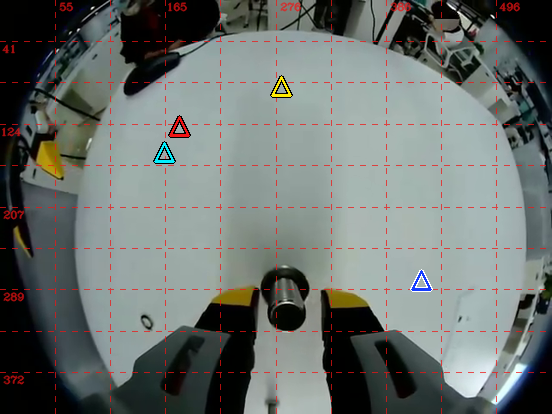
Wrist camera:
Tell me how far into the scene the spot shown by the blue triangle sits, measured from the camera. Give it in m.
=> Roughly 0.139 m.
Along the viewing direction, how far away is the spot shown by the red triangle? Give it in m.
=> Roughly 0.162 m.
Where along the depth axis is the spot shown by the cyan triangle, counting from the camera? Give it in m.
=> Roughly 0.157 m.
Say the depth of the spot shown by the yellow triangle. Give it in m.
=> Roughly 0.171 m.
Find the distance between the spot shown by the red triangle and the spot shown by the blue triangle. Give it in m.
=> Roughly 0.305 m.
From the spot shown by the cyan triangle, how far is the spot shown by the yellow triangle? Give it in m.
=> Roughly 0.145 m.
